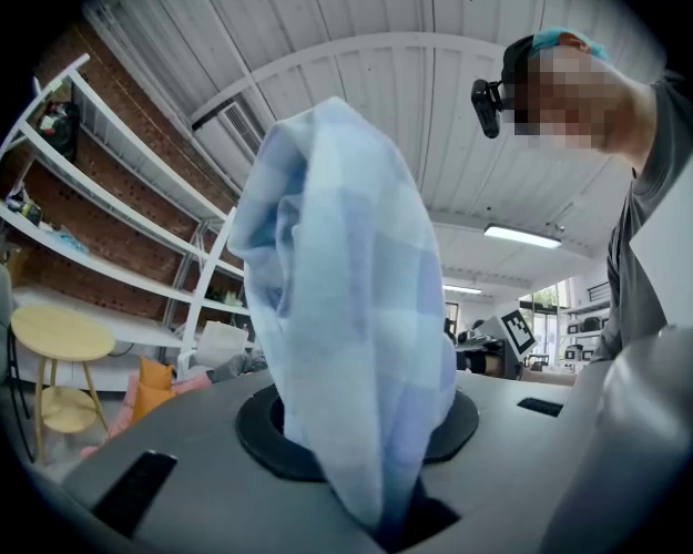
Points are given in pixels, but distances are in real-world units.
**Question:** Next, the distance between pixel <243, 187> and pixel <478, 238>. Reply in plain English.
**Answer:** Going straight from pixel <243, 187> to pixel <478, 238> covers 373.2 centimeters.

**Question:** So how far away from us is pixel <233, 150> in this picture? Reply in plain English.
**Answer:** The camera is separated from pixel <233, 150> by 137.1 centimeters.

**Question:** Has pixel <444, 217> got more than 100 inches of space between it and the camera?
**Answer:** No.

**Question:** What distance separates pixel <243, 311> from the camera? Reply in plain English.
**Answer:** The camera sees pixel <243, 311> at a depth of 185.4 centimeters.

